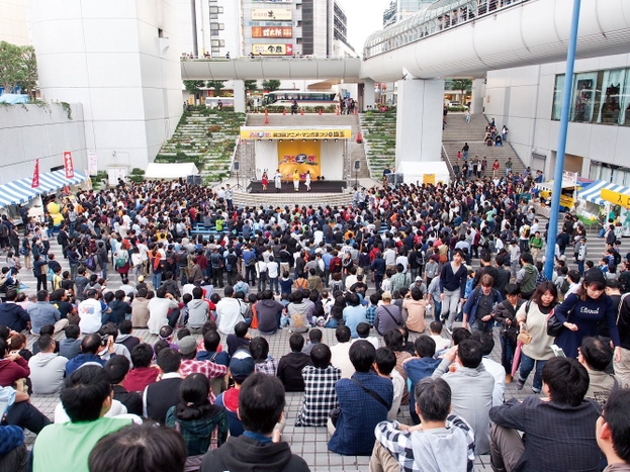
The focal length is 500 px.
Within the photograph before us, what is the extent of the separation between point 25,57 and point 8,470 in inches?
2428

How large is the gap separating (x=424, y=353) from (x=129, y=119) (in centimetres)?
2782

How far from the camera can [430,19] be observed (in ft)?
77.7

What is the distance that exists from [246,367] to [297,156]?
2526cm

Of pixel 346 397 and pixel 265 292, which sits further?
pixel 265 292

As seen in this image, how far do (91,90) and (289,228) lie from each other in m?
19.5

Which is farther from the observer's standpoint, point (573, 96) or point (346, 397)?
point (573, 96)

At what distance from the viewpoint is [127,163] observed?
2940 cm

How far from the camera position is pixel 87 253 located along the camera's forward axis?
13704 mm

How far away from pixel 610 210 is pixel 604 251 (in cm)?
203

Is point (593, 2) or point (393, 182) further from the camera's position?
point (393, 182)

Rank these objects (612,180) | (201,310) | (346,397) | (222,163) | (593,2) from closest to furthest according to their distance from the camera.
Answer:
(346,397), (201,310), (593,2), (612,180), (222,163)

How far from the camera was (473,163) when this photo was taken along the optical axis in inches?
1127

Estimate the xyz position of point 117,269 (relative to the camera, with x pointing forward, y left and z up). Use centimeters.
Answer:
(1248, 493, -83)

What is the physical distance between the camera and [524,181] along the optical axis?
985 inches

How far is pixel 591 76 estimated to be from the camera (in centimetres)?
2304

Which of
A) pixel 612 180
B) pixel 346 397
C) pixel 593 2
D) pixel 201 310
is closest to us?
pixel 346 397

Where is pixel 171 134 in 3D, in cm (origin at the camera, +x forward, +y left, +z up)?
(3389, 976, 688)

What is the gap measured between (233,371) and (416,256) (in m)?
8.19

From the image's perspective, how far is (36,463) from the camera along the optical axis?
2594 mm

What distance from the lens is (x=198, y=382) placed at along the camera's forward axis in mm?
3299

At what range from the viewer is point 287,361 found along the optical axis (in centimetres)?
537

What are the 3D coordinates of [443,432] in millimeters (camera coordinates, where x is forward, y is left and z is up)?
(2861, -744, -1136)
